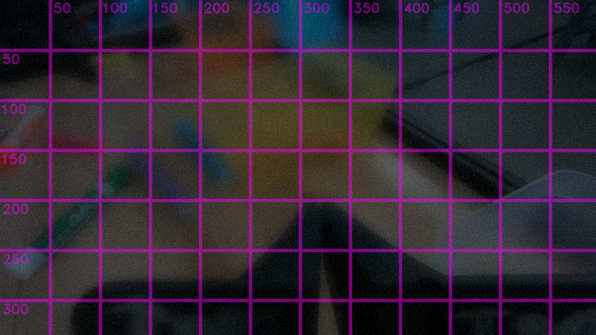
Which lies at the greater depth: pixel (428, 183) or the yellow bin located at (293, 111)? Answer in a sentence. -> The more distant is the yellow bin located at (293, 111).
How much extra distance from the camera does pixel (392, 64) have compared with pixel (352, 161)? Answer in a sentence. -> It's 208.7 cm deeper.
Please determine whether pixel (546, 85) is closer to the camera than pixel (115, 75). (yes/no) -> No
